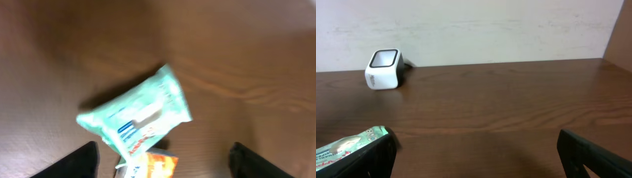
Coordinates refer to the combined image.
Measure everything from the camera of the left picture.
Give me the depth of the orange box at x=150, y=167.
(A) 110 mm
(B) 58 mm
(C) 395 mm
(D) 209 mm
D

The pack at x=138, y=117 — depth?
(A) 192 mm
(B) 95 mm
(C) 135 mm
A

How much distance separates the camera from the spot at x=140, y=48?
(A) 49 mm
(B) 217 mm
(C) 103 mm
B

